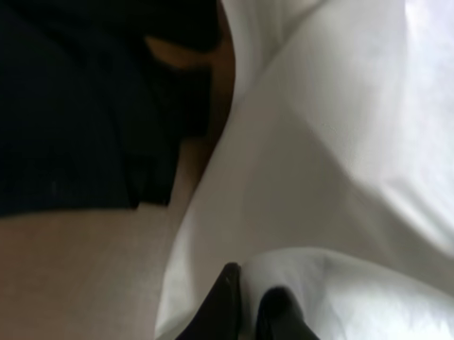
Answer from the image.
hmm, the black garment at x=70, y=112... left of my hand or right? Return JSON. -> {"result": "left"}
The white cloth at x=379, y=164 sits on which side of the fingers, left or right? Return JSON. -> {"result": "right"}
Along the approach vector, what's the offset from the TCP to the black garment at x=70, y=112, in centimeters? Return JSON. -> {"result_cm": 9.4}
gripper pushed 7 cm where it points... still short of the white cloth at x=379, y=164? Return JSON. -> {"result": true}
